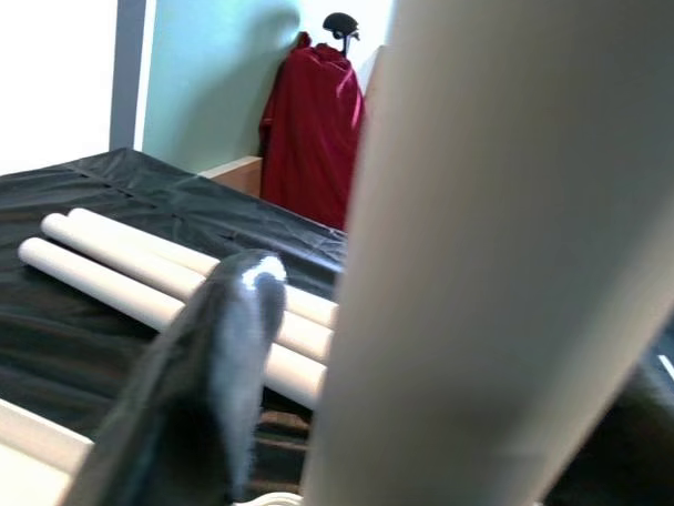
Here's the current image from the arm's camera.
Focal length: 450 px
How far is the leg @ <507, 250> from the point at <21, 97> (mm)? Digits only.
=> 825
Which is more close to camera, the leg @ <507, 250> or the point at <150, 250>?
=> leg @ <507, 250>
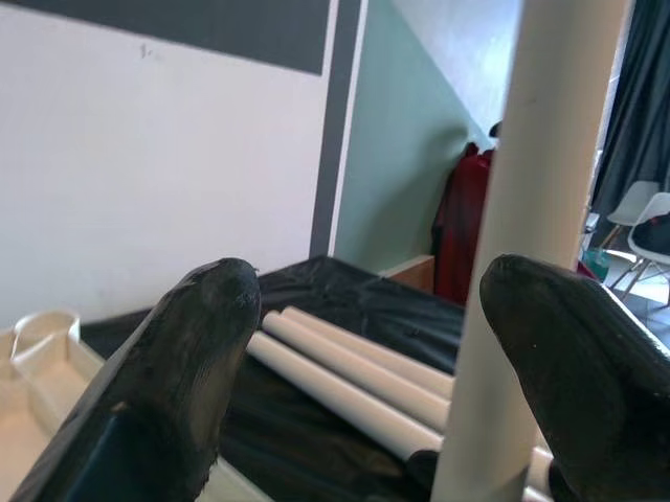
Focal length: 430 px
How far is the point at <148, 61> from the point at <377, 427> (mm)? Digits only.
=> 539
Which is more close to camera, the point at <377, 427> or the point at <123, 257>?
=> point at <377, 427>
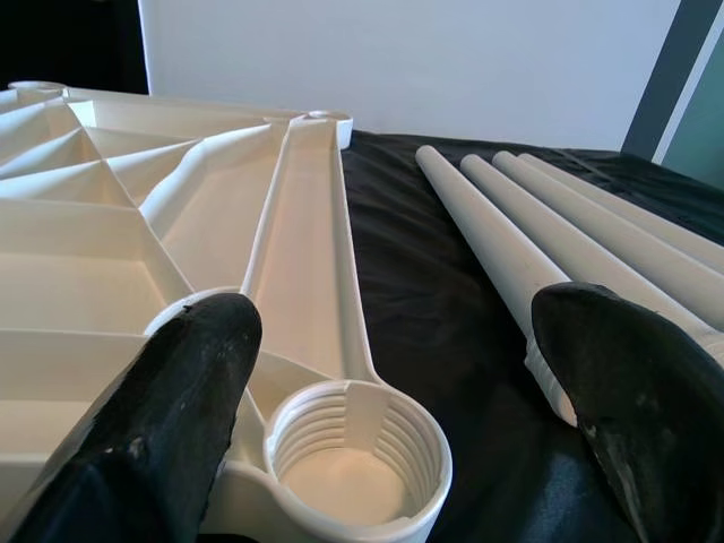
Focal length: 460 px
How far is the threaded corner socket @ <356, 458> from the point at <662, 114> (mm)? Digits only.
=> 884
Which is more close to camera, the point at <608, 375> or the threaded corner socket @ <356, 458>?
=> point at <608, 375>
